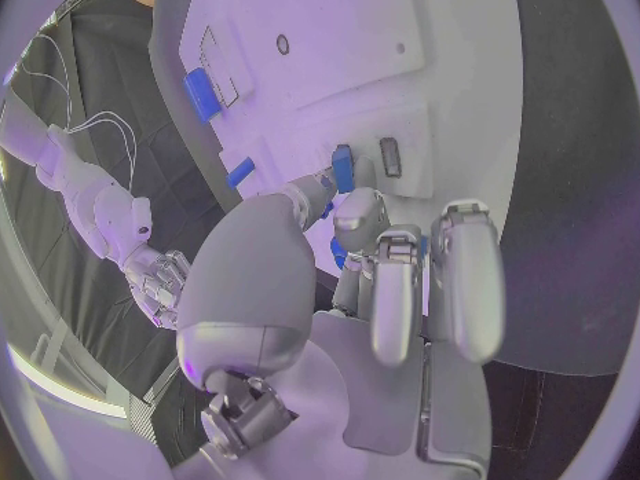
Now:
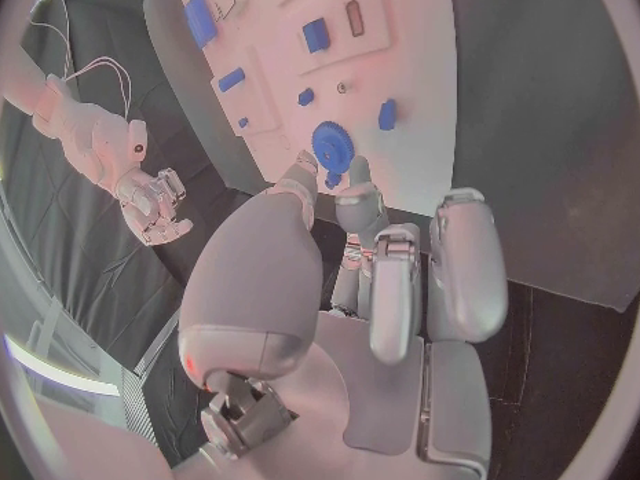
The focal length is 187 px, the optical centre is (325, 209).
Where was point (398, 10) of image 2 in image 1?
[448, 157]
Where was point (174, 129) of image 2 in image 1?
[184, 169]
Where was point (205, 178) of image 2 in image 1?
[216, 215]
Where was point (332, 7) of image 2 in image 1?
[363, 136]
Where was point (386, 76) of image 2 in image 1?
[421, 217]
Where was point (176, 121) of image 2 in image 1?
[186, 160]
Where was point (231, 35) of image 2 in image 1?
[238, 118]
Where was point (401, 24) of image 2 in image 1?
[449, 173]
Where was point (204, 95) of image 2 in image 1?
[213, 157]
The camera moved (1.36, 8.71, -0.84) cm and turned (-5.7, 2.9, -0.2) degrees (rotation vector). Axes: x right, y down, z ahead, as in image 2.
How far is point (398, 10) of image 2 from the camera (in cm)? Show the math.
Same point in image 1: (448, 157)
Lens distortion: too large to triangulate
Depth by eye ~ 10.6 cm
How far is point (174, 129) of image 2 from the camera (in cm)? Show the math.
Same point in image 1: (184, 169)
Lens distortion: too large to triangulate
Depth by eye ~ 79.2 cm
